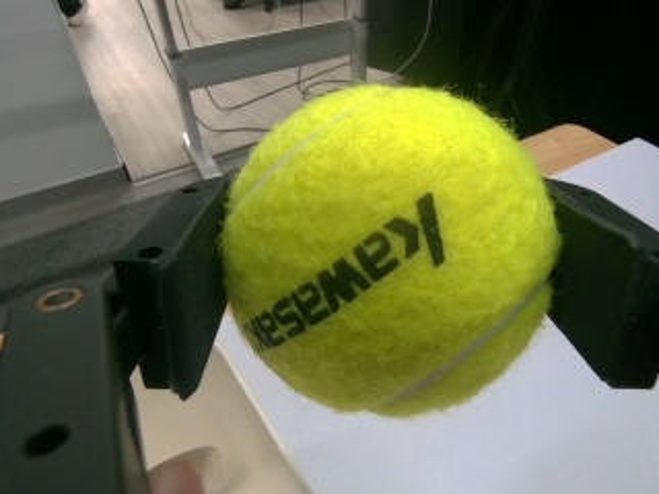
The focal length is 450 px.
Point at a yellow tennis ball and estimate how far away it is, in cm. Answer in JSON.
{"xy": [390, 235], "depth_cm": 7.8}
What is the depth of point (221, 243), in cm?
9.6
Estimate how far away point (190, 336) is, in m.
0.081
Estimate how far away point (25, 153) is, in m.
1.380
